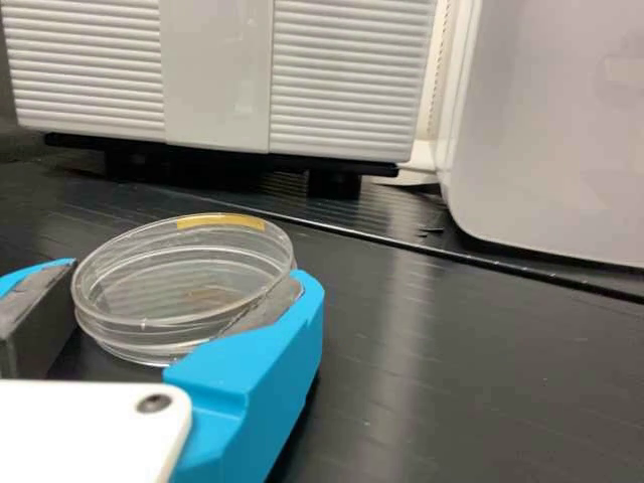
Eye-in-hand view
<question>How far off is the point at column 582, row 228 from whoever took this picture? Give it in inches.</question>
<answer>Around 7.7 in</answer>
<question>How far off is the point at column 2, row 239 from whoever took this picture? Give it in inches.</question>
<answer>Around 7.1 in</answer>
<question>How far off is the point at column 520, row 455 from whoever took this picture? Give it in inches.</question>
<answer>Around 4.4 in</answer>
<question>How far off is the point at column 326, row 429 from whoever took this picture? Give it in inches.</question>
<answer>Around 4.5 in</answer>
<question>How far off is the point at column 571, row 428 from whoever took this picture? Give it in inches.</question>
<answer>Around 4.7 in</answer>
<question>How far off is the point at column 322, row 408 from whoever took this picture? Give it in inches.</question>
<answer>Around 4.7 in</answer>
